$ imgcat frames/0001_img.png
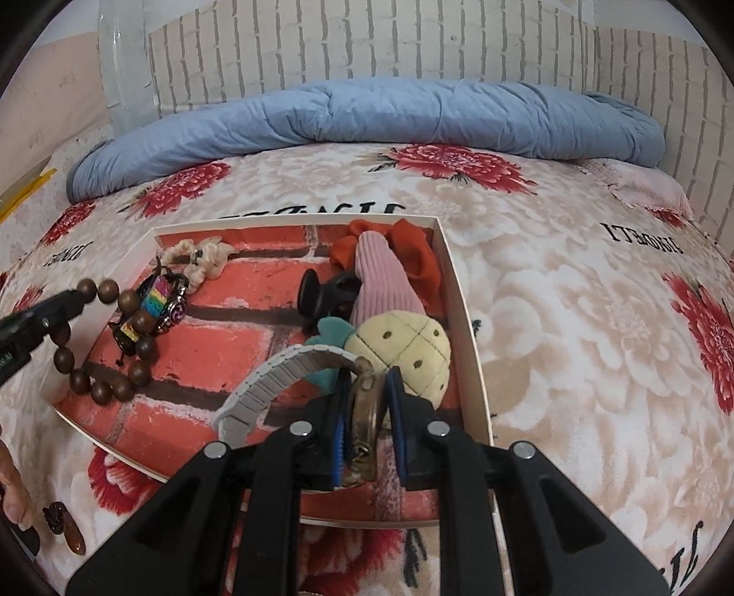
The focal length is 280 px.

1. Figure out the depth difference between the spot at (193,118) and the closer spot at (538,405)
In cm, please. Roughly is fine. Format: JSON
{"estimate_cm": 39}
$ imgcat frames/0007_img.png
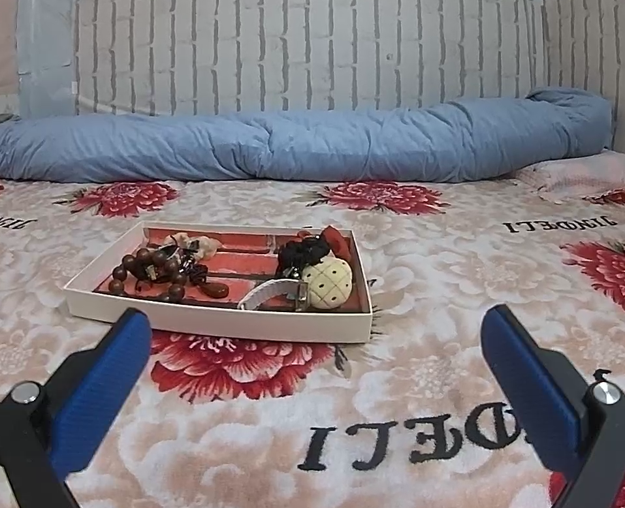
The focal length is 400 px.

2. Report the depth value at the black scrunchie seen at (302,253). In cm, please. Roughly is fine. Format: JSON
{"estimate_cm": 49}
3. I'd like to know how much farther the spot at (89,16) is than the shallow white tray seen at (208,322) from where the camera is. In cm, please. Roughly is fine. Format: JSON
{"estimate_cm": 76}
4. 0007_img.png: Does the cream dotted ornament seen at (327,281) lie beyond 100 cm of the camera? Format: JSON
{"estimate": false}
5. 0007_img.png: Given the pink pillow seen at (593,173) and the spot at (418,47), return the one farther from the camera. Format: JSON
{"estimate": "spot at (418,47)"}
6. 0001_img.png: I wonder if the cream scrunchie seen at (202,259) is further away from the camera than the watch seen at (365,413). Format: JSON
{"estimate": true}
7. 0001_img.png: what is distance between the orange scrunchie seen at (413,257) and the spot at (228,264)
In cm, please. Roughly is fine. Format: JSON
{"estimate_cm": 18}
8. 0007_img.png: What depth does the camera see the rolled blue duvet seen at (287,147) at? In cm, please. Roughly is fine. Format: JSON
{"estimate_cm": 97}
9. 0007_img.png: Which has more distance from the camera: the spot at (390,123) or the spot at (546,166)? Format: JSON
{"estimate": "spot at (390,123)"}
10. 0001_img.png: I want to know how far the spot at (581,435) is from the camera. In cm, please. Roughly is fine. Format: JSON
{"estimate_cm": 13}
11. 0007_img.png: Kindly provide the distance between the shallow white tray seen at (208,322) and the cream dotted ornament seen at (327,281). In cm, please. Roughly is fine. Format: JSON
{"estimate_cm": 14}
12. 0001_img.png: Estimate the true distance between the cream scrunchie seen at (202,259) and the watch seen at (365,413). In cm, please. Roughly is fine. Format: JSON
{"estimate_cm": 21}
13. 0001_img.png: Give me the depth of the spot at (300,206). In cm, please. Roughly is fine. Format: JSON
{"estimate_cm": 33}
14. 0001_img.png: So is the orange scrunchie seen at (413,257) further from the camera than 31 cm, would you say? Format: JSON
{"estimate": false}
